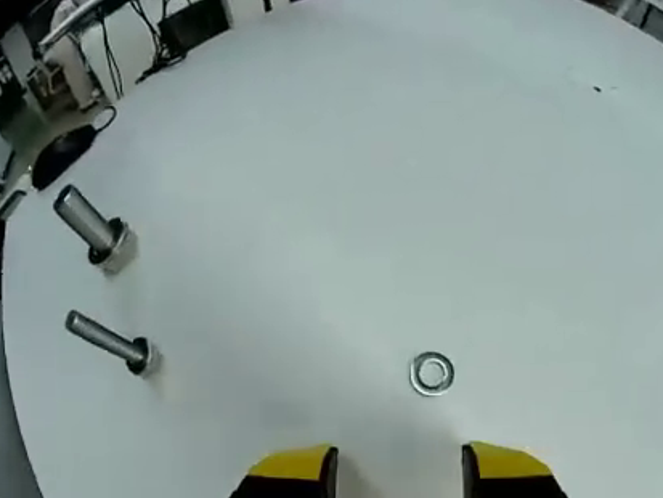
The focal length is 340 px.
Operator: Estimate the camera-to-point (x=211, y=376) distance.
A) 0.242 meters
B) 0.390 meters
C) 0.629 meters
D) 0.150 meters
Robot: D
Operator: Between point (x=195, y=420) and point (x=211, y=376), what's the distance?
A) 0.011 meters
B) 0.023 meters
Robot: B
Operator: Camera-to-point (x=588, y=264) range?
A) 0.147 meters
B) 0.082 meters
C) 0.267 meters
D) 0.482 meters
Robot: A
